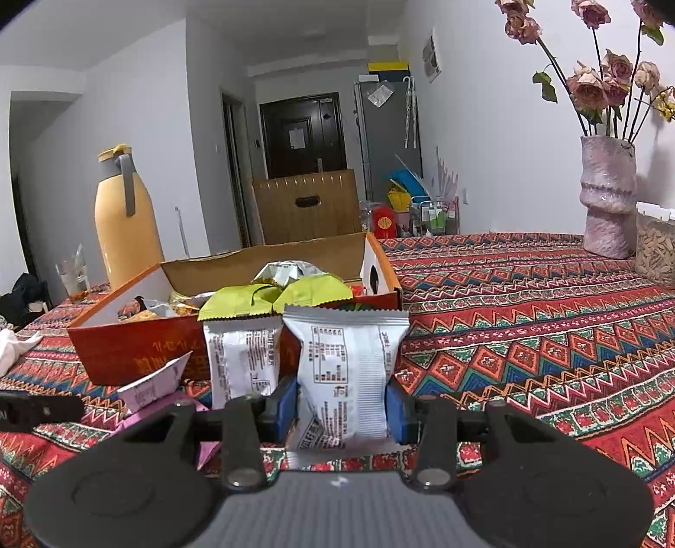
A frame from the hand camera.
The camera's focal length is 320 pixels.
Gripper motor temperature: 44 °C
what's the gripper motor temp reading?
The gripper motor temperature reads 44 °C.

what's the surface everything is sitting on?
A table with a colorful patterned cloth

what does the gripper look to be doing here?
It appears to be handling small snack packets at an open box, either packing or unpacking them.

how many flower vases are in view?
There is one flower vase.

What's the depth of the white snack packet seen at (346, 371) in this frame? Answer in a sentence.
The distance between the camera and the white snack packet seen at (346, 371) comes out to 0.12 meters.

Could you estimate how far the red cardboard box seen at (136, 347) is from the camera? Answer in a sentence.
Relative to the camera, the red cardboard box seen at (136, 347) sits at a depth of 0.23 meters.

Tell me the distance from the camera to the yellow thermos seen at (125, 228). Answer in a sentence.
The camera is separated from the yellow thermos seen at (125, 228) by 0.53 meters.

